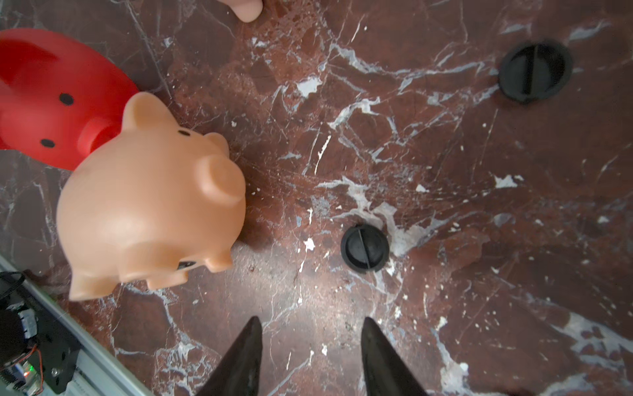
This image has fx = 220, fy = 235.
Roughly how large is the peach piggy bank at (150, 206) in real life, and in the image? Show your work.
Physical size ≈ 13.0 cm
Opposite edges: (134, 95), (163, 287)
Size in pixels = √((163 − 134)² + (287 − 95)²) = 194 px
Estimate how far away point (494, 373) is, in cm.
14.8
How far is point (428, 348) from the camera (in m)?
0.161
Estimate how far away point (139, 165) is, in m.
0.126
